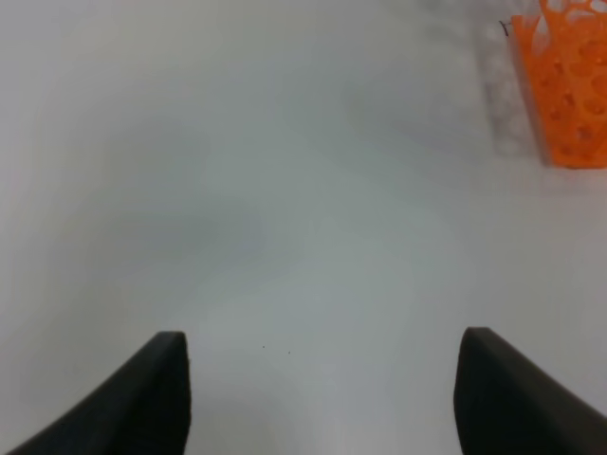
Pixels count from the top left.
Input: 50 cm: is the point at (281, 417) farther than that from the camera?
Output: No.
Input: Check which of the point at (381, 85) and the point at (163, 317) is farther from the camera. Answer in a sentence.
Output: Of the pair the point at (381, 85) and the point at (163, 317), the one farther out is the point at (381, 85).
Input: What's the camera depth reading for the point at (497, 421)? Answer in cm. Answer in a sentence.
Output: The estimated depth of the point at (497, 421) from the camera is 10 cm.
Input: distance camera the point at (505, 311)
Answer in cm. Answer in a sentence.
Output: From where the picture was taken, the point at (505, 311) is about 39 cm away.
Input: What's the z-distance of the point at (400, 131) from the camera? Answer in cm. Answer in a sentence.
Output: The camera is separated from the point at (400, 131) by 46 cm.
Input: please estimate depth for the point at (140, 269)
Answer in cm. Answer in a sentence.
Output: The range from the camera to the point at (140, 269) is 39 cm.
Input: how far the point at (497, 421) from the point at (281, 417)
Answer in cm. Answer in a sentence.
Output: The 3D distance between the point at (497, 421) and the point at (281, 417) comes to 26 cm.
Input: Please estimate how far the point at (163, 317) lies from the point at (381, 85). Answer in cm. Answer in a sentence.
Output: distance from the point at (163, 317) to the point at (381, 85) is roughly 26 cm
